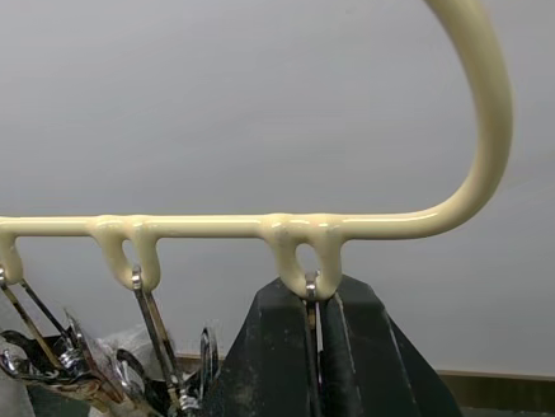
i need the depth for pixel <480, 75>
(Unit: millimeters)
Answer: Somewhere near 69mm.
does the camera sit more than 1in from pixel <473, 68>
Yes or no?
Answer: yes
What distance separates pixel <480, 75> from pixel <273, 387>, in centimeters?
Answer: Looks like 5.0cm.
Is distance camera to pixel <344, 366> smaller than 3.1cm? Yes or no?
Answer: no
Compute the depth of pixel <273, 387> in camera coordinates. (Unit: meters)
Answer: About 0.065m from the camera.
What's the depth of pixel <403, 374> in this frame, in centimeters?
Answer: Depth: 6.8cm.
